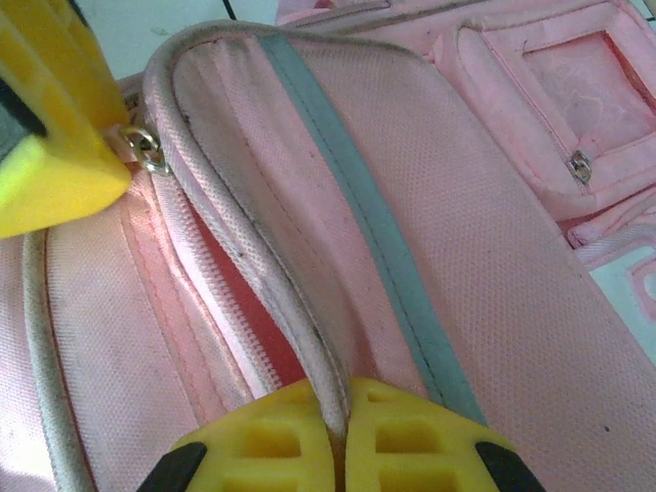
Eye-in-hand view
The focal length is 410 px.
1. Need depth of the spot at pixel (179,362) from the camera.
105 mm
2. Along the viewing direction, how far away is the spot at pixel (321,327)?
81 mm
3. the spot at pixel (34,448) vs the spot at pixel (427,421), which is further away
The spot at pixel (34,448)
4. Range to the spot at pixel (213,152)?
95 mm
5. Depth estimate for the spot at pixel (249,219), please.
87 mm
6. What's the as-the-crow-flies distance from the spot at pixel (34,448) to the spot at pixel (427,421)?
97 mm
